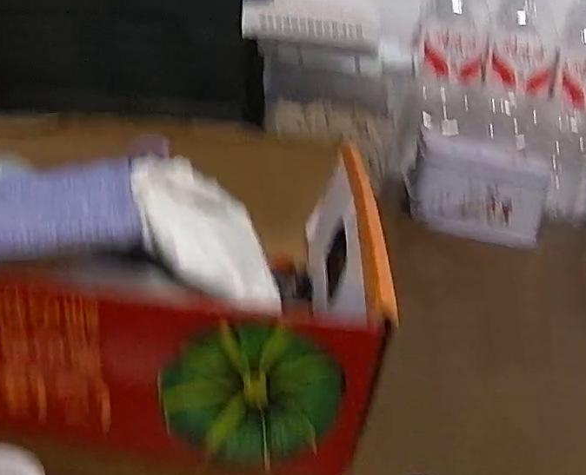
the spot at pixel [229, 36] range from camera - 49 cm.
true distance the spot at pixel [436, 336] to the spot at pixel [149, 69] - 32 cm.
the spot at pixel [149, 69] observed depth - 51 cm.
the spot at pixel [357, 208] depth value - 30 cm.
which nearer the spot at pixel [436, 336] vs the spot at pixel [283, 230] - The spot at pixel [436, 336].
